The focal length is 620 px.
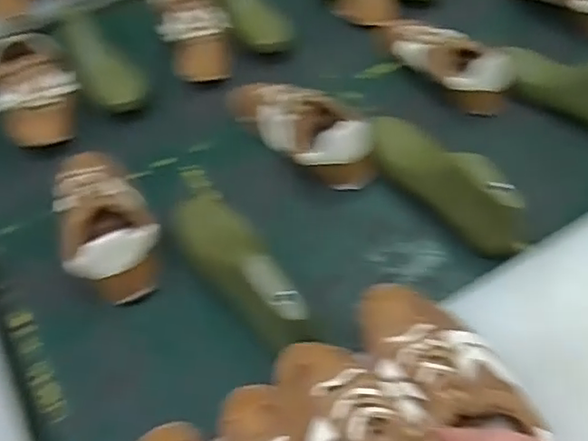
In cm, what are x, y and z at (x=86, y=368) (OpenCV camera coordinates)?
(-22.4, 16.0, 67.1)

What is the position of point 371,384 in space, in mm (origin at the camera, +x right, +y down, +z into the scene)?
(63, 133, 494)

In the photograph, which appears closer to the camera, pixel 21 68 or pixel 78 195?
pixel 78 195

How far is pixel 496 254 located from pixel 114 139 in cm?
56.4

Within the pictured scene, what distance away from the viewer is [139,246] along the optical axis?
714mm

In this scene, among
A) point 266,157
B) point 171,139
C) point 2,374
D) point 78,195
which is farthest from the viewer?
point 171,139

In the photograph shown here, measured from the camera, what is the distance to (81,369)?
26.30 inches

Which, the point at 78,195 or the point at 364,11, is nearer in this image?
the point at 78,195

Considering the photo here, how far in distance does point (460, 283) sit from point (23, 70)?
729 mm

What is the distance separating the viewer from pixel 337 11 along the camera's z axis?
107.0 cm

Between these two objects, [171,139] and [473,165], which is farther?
[171,139]

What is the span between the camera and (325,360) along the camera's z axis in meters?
0.539

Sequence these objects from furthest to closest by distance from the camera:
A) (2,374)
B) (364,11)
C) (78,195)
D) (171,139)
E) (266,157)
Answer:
1. (364,11)
2. (171,139)
3. (266,157)
4. (78,195)
5. (2,374)

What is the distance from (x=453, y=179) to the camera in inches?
27.77

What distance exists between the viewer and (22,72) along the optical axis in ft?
3.172

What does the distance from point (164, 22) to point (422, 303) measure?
2.197ft

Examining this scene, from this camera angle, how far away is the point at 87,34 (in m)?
1.002

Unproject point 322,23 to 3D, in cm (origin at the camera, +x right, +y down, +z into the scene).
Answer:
(5.0, -33.0, 105.6)

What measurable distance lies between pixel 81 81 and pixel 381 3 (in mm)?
502

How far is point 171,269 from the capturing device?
0.742 metres

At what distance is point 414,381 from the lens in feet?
1.736

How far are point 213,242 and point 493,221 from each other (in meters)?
0.334

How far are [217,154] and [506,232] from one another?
0.409 meters
